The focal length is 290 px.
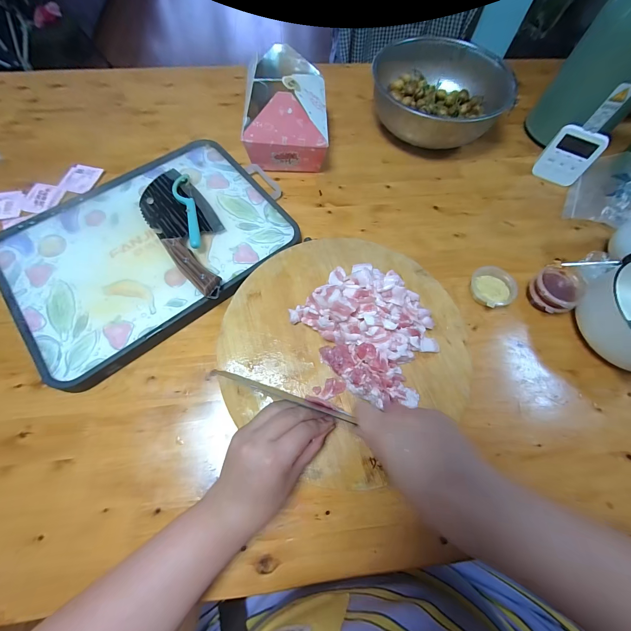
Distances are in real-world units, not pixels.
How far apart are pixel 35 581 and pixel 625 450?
0.68 m

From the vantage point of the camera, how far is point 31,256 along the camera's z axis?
415 mm

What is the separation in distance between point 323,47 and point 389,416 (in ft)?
8.29

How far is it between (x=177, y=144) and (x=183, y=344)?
0.40 metres

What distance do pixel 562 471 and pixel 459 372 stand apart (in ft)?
0.53

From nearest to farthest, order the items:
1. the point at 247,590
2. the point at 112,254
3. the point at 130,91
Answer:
the point at 247,590 < the point at 112,254 < the point at 130,91

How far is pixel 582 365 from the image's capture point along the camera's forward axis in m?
0.39

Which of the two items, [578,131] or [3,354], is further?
[578,131]

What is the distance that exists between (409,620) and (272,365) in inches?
10.56

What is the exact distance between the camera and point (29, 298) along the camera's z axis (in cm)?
39.0

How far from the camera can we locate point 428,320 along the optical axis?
0.38 metres

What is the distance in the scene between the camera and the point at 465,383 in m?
0.36

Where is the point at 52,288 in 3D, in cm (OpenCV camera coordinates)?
(-36.5, -3.7, 39.7)

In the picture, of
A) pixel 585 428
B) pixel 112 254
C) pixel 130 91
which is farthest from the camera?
pixel 130 91

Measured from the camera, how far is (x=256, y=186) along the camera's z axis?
0.48 meters

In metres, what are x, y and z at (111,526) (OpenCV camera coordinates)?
(-0.218, 0.226, 0.306)

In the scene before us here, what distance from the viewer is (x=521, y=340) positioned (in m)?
0.40

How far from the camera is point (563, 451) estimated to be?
13.76 inches

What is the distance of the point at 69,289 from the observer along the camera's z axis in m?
0.40

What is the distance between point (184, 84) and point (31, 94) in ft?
1.00

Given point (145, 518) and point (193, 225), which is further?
point (193, 225)

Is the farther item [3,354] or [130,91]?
[130,91]

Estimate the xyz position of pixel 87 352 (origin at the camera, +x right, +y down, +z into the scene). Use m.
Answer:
(-0.287, 0.047, 0.361)
